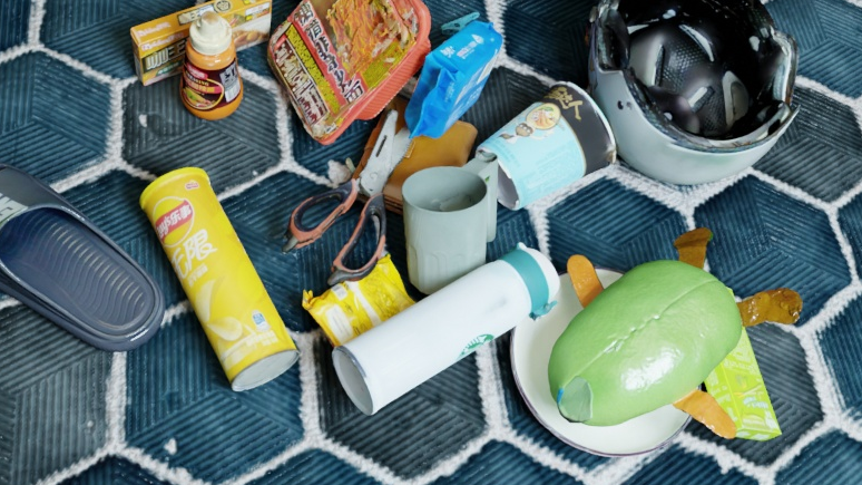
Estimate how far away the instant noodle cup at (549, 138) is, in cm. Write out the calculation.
Opposite edges: (497, 200), (604, 114)
Real span across the line of sight ≈ 14.5 cm
Span in the image = √((604 - 497)² + (200 - 114)²) = 137 px
Focal length ≈ 1020 px
Distance = focal length · real span / span in the image = 1020 · 14.5 / 137 = 108.0 cm
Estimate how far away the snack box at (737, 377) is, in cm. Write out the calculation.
Opposite edges: (744, 329), (780, 435)
Real span across the line of sight ≈ 11.0 cm
Span in the image = √((780 - 744)² + (435 - 329)²) = 112 px
Distance = focal length · real span / span in the image = 1020 · 11.0 / 112 = 100.2 cm
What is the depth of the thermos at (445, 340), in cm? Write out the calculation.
Opposite edges: (343, 387), (553, 266)
Real span across the line of sight ≈ 22.4 cm
Span in the image = √((553 - 343)² + (387 - 266)²) = 242 px
Distance = focal length · real span / span in the image = 1020 · 22.4 / 242 = 94.4 cm
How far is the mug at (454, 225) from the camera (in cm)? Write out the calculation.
Opposite edges: (435, 166), (435, 292)
Real span across the line of sight ≈ 12.5 cm
Span in the image = 292 - 166 = 126 px
Distance = focal length · real span / span in the image = 1020 · 12.5 / 126 = 101.2 cm
